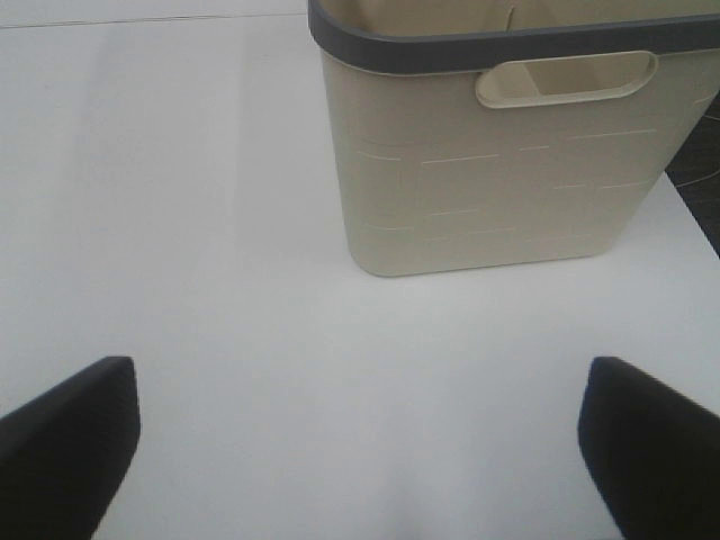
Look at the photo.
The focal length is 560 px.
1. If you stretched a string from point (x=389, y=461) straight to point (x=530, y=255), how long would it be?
around 0.186 m
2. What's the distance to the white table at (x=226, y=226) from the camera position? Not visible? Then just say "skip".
around 0.465 m
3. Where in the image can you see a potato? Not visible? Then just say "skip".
skip
